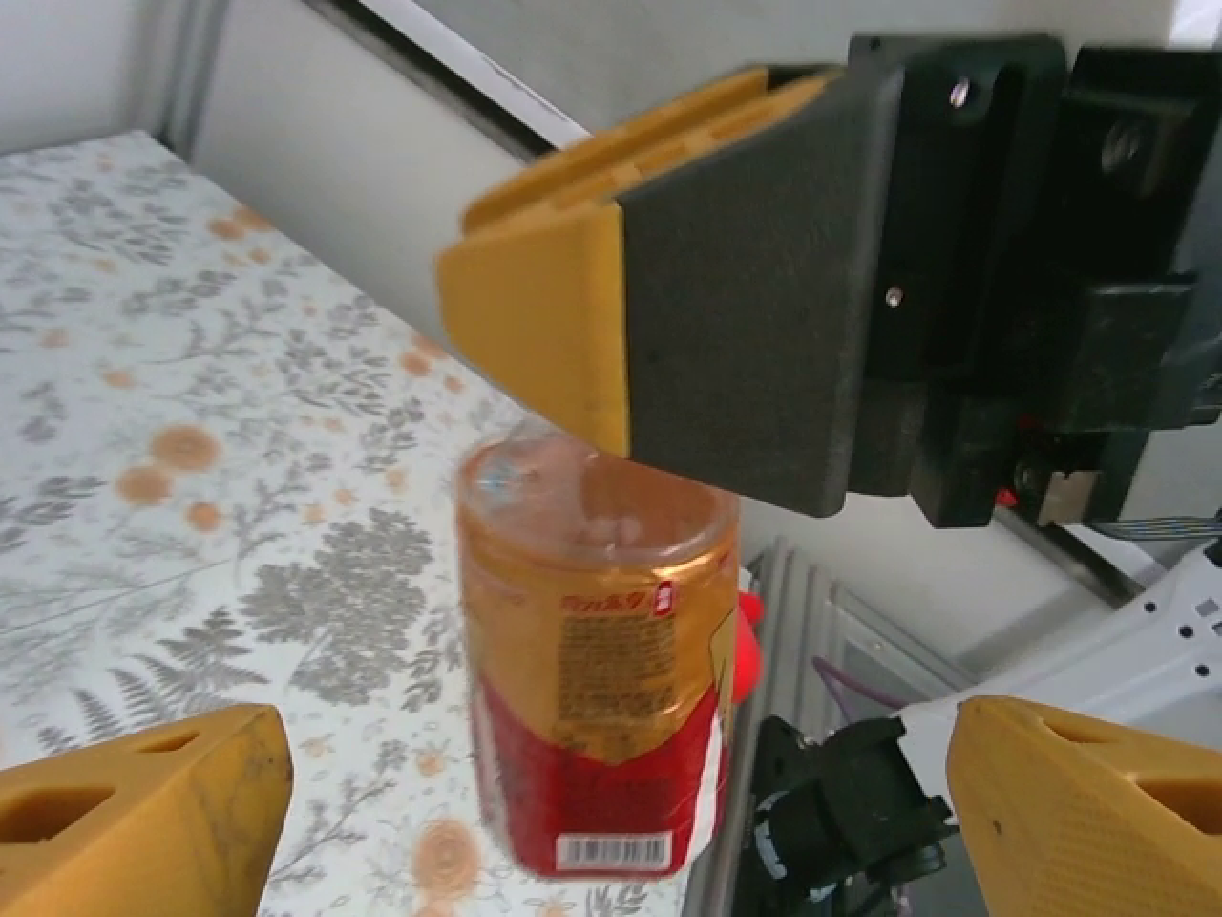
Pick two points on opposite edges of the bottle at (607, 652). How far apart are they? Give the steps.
Physical size ≈ 5.4 cm
Edge pixels: (466, 656), (733, 649)
Apparent size = √((733 - 466)² + (656 - 649)²) = 267 px
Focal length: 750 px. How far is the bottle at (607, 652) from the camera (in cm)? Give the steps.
Depth = focal length · physical size / apparent size = 750 · 5.4 / 267 = 15.2 cm
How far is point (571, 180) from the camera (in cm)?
13.3
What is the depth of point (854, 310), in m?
0.096
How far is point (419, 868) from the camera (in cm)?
39.7
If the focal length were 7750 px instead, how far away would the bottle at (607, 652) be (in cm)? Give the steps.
Depth = focal length · physical size / apparent size = 7750 · 5.4 / 267 = 156.7 cm
